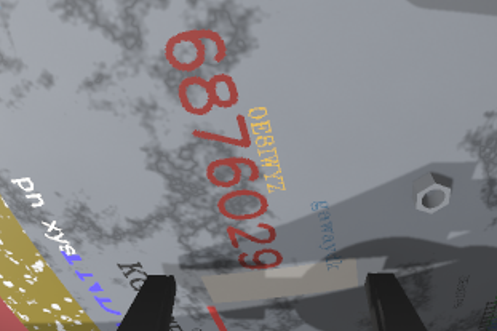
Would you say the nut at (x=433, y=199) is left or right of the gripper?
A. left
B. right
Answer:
B. right
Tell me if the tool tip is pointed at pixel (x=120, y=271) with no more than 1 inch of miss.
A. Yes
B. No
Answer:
B. No
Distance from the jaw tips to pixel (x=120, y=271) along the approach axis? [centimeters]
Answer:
0.6 centimeters
